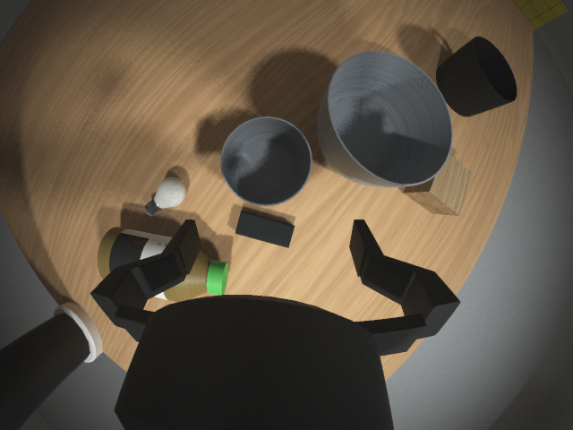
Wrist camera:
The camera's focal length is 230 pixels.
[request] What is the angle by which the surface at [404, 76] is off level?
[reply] 89 degrees
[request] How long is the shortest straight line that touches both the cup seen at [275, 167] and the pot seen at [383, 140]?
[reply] 0.012 m
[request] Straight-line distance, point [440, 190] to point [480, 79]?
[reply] 0.142 m
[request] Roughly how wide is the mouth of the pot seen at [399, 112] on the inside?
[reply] 0.104 m
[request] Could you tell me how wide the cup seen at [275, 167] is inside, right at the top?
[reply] 0.067 m
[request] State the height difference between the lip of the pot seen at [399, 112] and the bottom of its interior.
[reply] 0.079 m
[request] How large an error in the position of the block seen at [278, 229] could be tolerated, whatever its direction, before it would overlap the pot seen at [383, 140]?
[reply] 0.062 m
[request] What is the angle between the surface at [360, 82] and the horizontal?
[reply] 82 degrees
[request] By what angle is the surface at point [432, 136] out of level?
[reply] 88 degrees
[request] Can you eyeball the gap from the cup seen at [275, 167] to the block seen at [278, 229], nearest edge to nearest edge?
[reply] 0.014 m
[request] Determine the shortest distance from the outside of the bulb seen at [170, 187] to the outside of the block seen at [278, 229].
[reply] 0.056 m
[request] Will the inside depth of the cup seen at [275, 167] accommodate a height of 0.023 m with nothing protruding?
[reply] Yes
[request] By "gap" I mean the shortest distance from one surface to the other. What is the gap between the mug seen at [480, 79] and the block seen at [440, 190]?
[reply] 0.094 m
